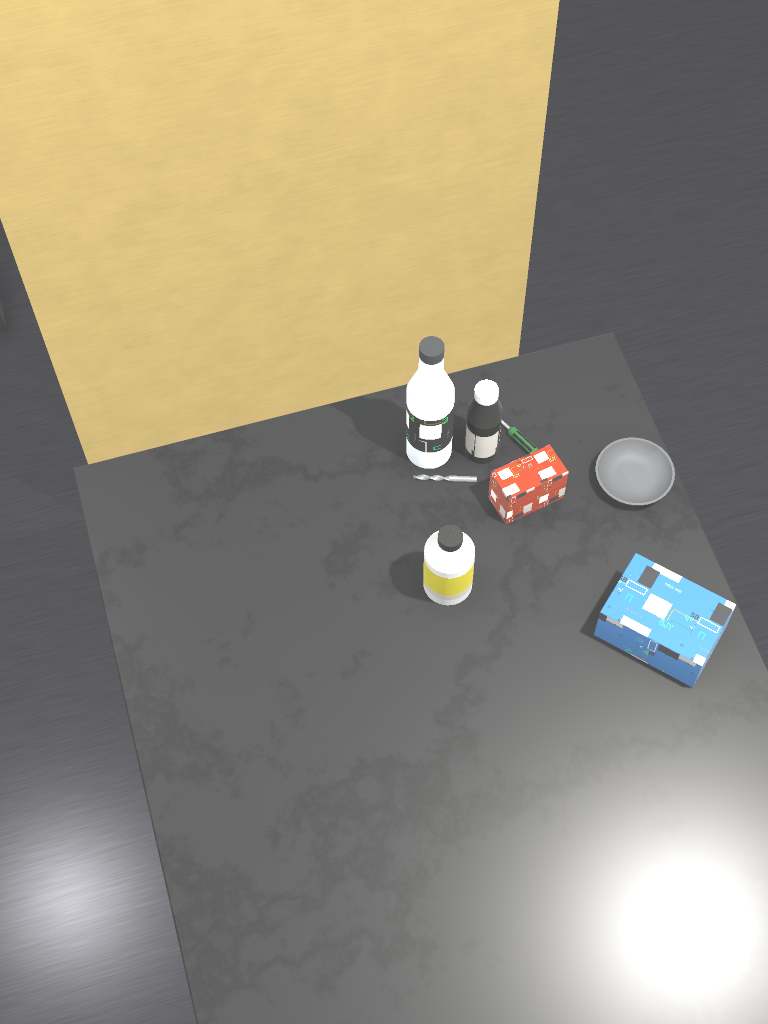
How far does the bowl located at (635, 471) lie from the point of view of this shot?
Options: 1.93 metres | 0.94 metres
1.93 metres

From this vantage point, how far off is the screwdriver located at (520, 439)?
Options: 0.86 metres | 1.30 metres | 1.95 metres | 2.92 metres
1.95 metres

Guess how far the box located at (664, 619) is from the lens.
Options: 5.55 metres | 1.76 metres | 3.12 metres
1.76 metres

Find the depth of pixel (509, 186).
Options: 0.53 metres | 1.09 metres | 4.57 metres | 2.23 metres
2.23 metres

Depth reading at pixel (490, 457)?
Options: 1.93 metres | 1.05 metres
1.93 metres

